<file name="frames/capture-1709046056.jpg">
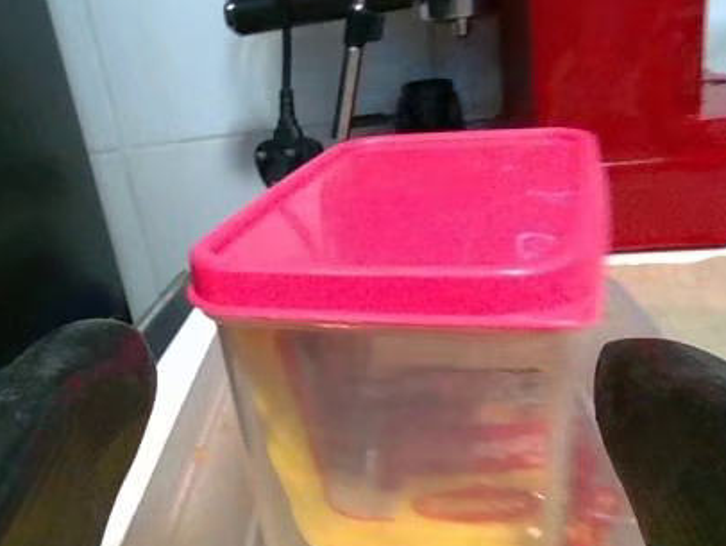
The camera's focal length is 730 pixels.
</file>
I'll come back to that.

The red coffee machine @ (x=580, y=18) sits 14.6 inches from the camera.
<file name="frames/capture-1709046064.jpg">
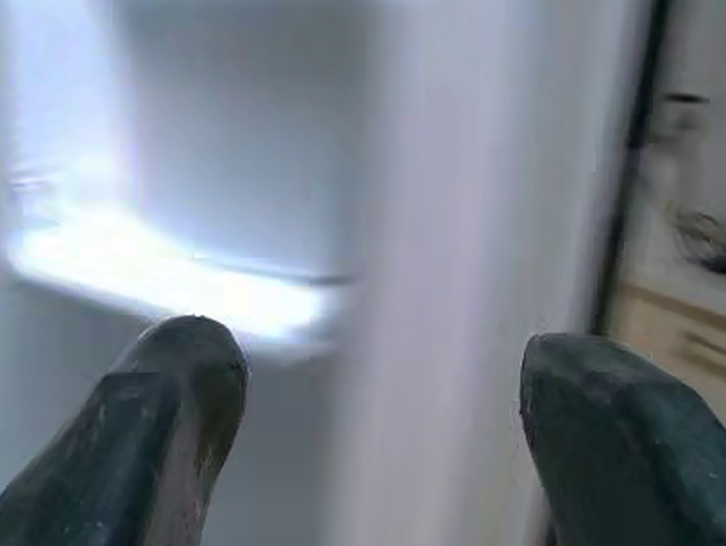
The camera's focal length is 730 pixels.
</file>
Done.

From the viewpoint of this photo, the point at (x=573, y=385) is 3.4 inches away.
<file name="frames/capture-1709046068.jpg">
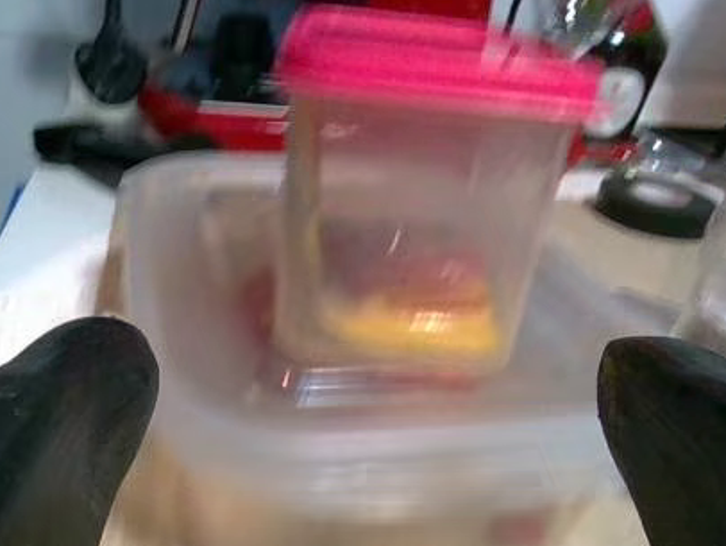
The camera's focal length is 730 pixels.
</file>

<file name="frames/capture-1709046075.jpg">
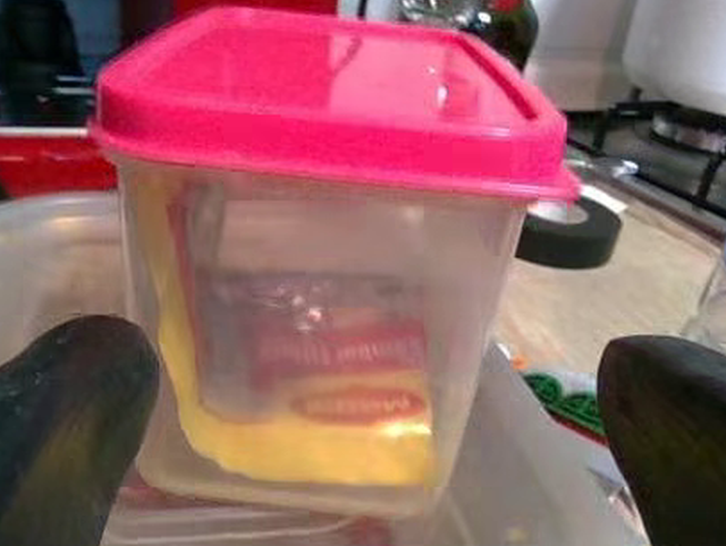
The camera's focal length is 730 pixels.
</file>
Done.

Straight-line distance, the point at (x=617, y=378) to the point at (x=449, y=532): 3.7 inches.
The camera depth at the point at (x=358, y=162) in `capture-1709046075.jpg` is 4.6 inches.
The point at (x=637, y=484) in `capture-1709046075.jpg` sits 3.7 inches from the camera.
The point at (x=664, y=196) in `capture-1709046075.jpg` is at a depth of 18.1 inches.
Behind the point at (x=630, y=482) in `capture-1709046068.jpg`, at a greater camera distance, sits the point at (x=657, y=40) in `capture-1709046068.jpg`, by 19.6 inches.
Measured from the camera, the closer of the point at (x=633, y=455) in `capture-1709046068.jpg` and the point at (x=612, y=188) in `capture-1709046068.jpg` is the point at (x=633, y=455) in `capture-1709046068.jpg`.
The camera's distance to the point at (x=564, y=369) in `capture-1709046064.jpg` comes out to 3.6 inches.
